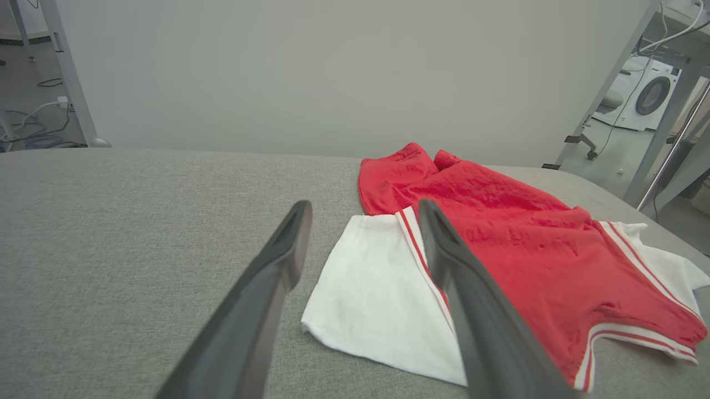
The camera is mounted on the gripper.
[request] I'd like to know which is nearer the camera: the point at [356, 219] or the point at [155, 259].
1: the point at [155, 259]
2: the point at [356, 219]
[reply] 1
[request] Which is closer to where the photo was taken from, the point at [229, 279] or the point at [533, 210]?
1: the point at [229, 279]
2: the point at [533, 210]
[reply] 1
[request] Give the depth of the point at [250, 185] relative to the camera.
1: 18 cm
2: 32 cm
[reply] 2
[request] I need to know: is the point at [165, 92] nearer the camera than the point at [632, 359] is?
1: No
2: Yes
[reply] 1
